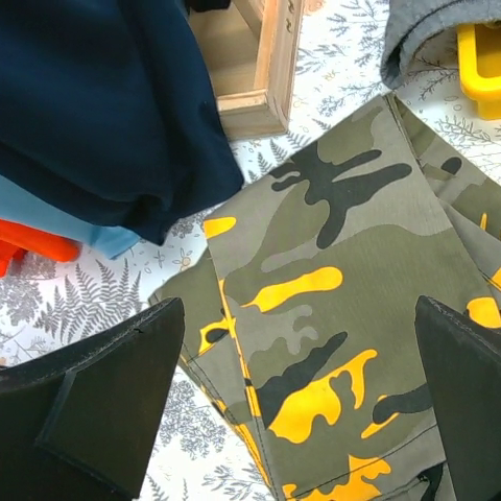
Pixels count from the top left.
Measure the gap from the fingertips to the camouflage shorts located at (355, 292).
160 mm
